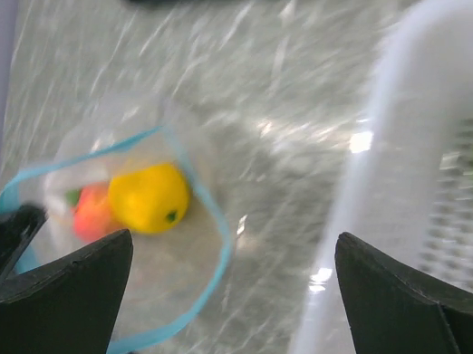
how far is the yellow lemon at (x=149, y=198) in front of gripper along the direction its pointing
13.3cm.
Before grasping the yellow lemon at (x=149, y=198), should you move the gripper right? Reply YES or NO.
NO.
